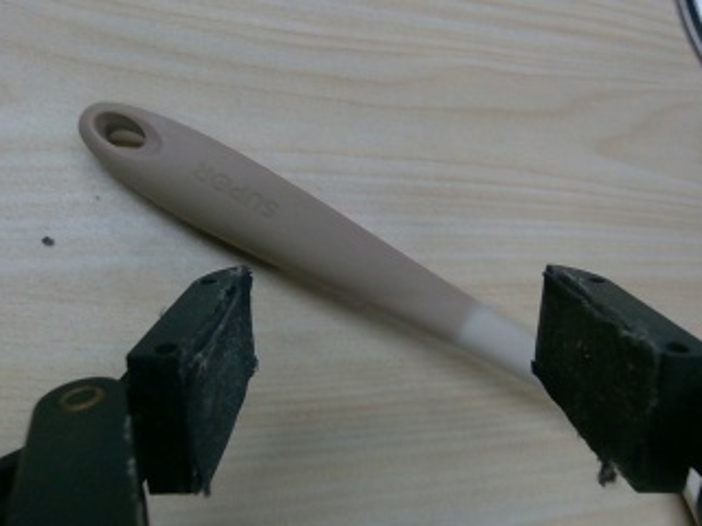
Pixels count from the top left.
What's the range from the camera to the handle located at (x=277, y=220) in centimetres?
13.4
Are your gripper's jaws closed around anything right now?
No, they're open and empty.
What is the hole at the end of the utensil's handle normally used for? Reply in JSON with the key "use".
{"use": "hanging the utensil on a hook"}
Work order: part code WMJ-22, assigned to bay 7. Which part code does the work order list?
The work order lists part code WMJ-22.
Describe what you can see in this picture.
A utensil with a beige-brown handle and a pale shaft lies diagonally on a light wood-grain surface, with two dark, worn gripper jaws in the foreground.
